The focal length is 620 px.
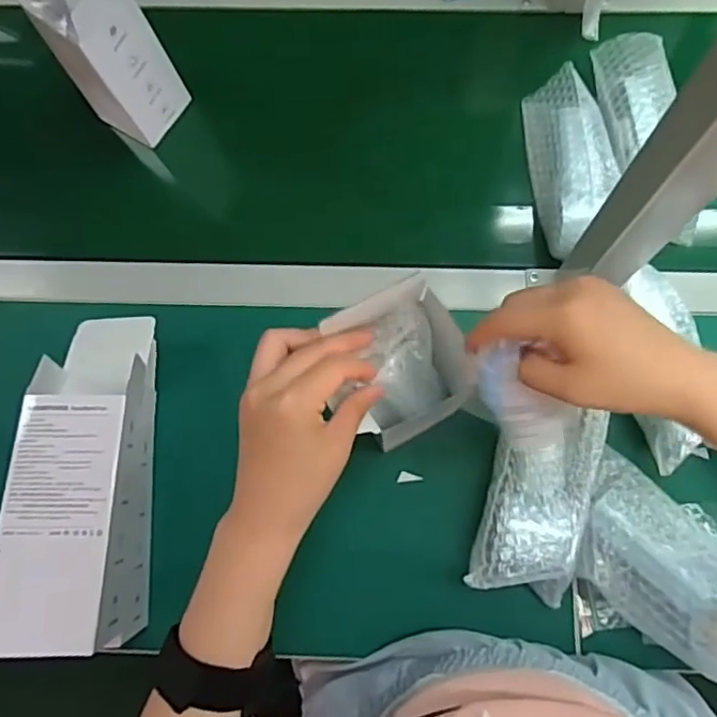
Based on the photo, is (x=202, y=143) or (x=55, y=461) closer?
(x=55, y=461)

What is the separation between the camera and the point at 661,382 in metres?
0.300

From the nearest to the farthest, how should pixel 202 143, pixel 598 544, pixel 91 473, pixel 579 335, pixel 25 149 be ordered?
pixel 579 335, pixel 91 473, pixel 598 544, pixel 202 143, pixel 25 149

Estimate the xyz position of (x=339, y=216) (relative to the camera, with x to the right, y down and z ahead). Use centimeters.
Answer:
(-2.4, -19.4, 82.5)

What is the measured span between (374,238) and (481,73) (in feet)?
0.878

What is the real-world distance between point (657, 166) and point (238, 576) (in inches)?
13.20

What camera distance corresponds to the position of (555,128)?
1.866 feet

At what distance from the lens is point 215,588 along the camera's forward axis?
0.355 metres

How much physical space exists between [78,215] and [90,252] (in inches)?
2.45

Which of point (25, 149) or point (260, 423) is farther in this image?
point (25, 149)

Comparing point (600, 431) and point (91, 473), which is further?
point (600, 431)

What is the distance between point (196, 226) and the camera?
2.573 ft

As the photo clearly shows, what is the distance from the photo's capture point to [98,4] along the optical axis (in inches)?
18.98

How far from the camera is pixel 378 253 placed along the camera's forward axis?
840 mm

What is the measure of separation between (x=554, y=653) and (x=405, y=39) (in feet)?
2.275

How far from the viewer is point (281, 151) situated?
77.6cm

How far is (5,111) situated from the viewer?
895 millimetres

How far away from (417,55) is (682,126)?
0.543 meters

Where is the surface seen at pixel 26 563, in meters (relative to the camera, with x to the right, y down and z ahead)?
(-0.211, 0.129, 0.423)

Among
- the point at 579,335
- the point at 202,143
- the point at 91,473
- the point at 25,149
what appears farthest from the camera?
the point at 25,149

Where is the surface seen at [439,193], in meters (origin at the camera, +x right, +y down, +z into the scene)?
(0.115, -0.235, 0.848)

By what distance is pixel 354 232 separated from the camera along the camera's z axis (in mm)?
832

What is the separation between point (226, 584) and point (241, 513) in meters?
0.038
